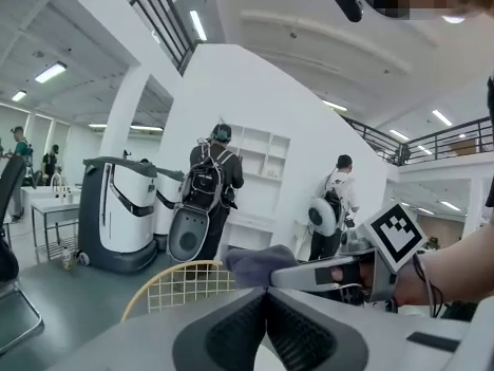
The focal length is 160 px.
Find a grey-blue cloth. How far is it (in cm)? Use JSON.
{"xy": [250, 266], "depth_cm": 19.9}
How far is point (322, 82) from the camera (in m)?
4.79
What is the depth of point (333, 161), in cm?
227.5
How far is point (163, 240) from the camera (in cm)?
180.2
